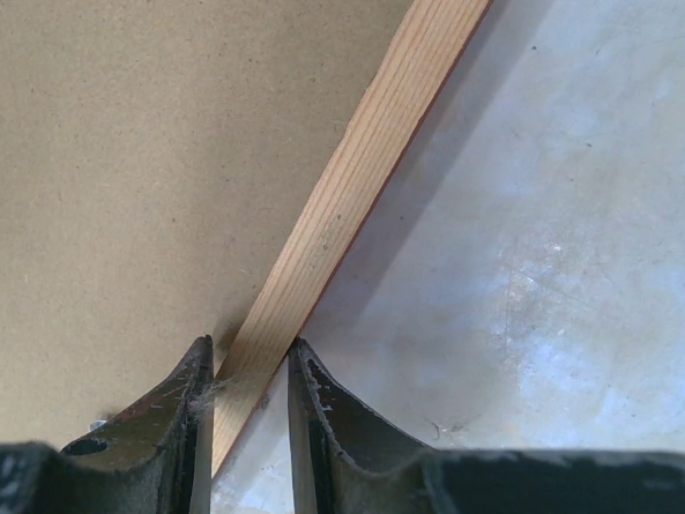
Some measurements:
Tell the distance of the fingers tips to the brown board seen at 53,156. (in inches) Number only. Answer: 3.4
